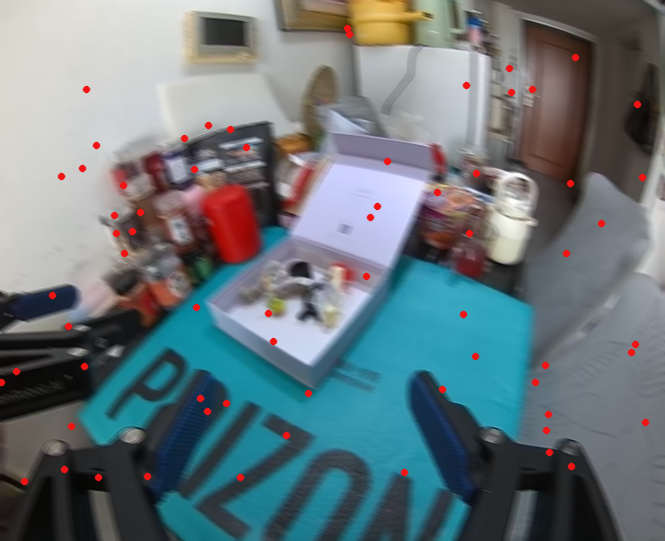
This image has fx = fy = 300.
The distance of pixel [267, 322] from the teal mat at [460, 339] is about 0.32 m.
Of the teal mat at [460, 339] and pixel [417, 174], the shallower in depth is the teal mat at [460, 339].
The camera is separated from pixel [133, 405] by 0.37 m.
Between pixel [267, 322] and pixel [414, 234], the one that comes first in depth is pixel [267, 322].
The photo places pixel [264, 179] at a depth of 0.64 m.
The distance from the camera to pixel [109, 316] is 0.12 m.
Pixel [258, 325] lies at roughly 0.49 m from the camera.
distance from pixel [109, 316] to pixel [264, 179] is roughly 0.56 m
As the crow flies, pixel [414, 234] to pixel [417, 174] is 0.18 m.
